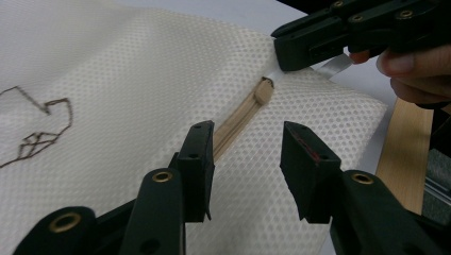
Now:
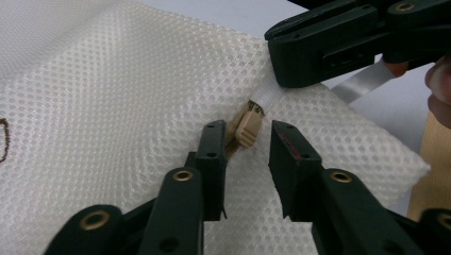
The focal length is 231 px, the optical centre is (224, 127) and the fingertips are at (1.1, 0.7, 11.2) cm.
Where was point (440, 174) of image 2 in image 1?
[406, 140]
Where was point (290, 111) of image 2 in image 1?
[292, 85]
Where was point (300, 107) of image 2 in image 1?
[298, 82]
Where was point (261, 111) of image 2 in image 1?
[271, 83]
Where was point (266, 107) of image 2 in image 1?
[274, 81]
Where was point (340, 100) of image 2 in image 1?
[323, 77]
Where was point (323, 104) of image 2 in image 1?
[313, 79]
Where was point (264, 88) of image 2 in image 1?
[271, 69]
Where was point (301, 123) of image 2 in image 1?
[301, 97]
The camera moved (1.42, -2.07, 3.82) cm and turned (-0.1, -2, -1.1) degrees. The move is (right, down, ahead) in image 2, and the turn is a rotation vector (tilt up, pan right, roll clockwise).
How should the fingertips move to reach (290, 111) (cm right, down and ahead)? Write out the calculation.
Same point in image 1: (292, 85)
Lens distortion: small
With the camera's turn undone = (292, 85) rotated by (0.1, 2, 1.1) degrees = (302, 86)
Disparity in y = 86 - 111 = -25 px
Pixels from centre = 86 - 127 = -41 px
Depth = (focal length · move down - pixels from centre · move ahead) / disparity = (231 · (-2.07) - (-41) · 3.82) / (-25) = (-478.17 - (-156.62)) / (-25) = -321.55 / (-25) = 12.9 cm
Right of the camera = (x - centre x) · depth / focal length = (290 - 224) · 12.9 / 231 = 3.7 cm
Down from the camera = (y - centre y) · depth / focal length = (111 - 127) · 12.9 / 231 = -0.9 cm
Offset = (right, down, depth) - fingertips = (3.7, -0.9, 12.9) - (1.1, 0.7, 11.2) = (2.6, -1.6, 1.7) cm
Between the fingers? no
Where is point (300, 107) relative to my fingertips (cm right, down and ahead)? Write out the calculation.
Same point in image 1: (298, 82)
Lens distortion: small
With the camera's turn undone = (298, 82) rotated by (0.1, 2, 1.1) degrees = (308, 83)
Disparity in y = 83 - 107 = -24 px
Pixels from centre = 83 - 127 = -44 px
Depth = (focal length · move down - pixels from centre · move ahead) / disparity = (231 · (-2.07) - (-44) · 3.82) / (-24) = (-478.17 - (-168.08)) / (-24) = -310.09 / (-24) = 12.9 cm
Right of the camera = (x - centre x) · depth / focal length = (300 - 224) · 12.9 / 231 = 4.2 cm
Down from the camera = (y - centre y) · depth / focal length = (107 - 127) · 12.9 / 231 = -1.1 cm
Offset = (right, down, depth) - fingertips = (4.2, -1.1, 12.9) - (1.1, 0.7, 11.2) = (3.1, -1.8, 1.7) cm
Between the fingers? no
